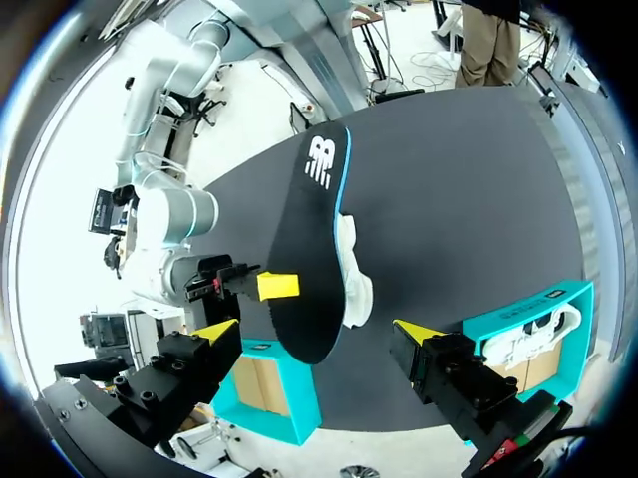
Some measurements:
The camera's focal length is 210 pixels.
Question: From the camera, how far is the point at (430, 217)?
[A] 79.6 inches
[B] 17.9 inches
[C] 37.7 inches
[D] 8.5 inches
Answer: B

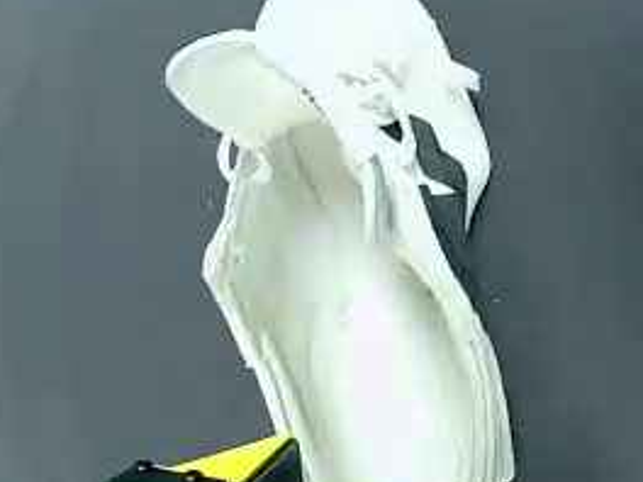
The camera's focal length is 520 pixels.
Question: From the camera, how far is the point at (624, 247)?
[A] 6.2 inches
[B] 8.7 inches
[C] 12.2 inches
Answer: B

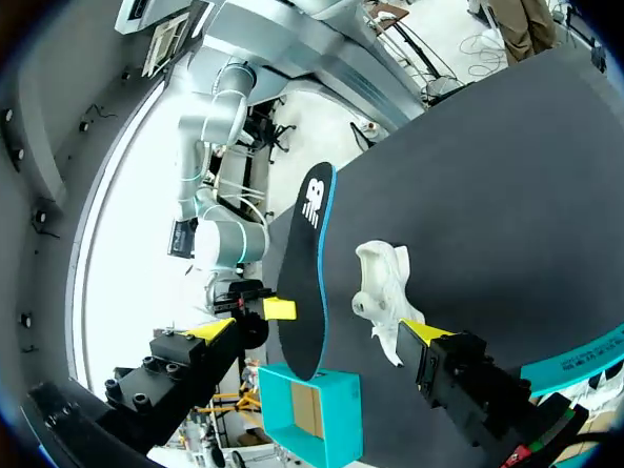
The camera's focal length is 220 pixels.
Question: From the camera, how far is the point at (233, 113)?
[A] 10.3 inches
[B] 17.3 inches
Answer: B

